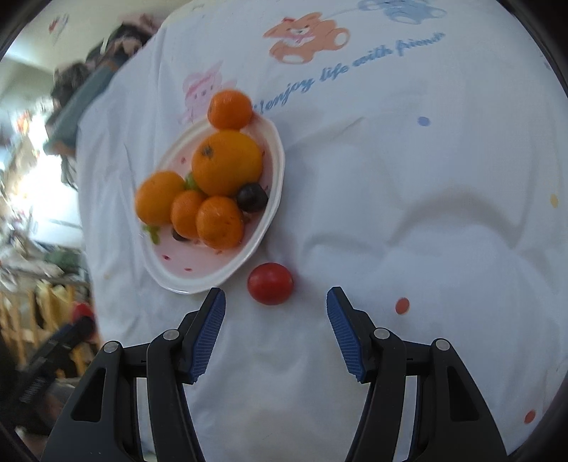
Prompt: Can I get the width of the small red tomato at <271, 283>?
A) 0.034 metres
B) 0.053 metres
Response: A)

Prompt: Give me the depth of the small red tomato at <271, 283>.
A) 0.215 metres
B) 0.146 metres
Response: B)

